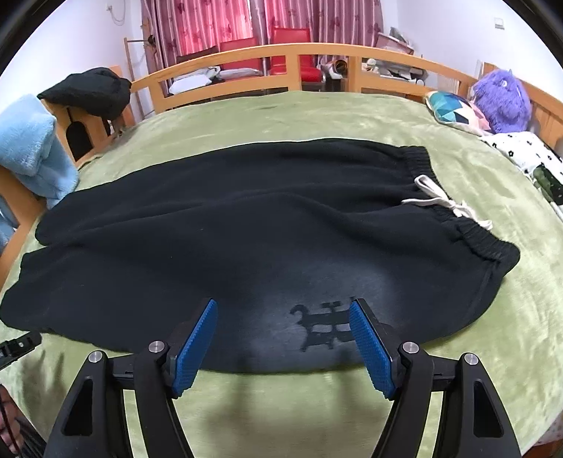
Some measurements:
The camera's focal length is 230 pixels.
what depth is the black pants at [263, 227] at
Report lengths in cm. Somewhere near 25.2 cm.
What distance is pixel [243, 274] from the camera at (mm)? Its depth is about 227 mm.
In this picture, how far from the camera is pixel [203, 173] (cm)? That's 41.4 cm.
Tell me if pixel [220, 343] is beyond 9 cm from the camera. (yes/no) Yes
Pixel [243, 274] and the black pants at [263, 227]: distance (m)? 0.057 m
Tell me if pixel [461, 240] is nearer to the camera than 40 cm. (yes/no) Yes
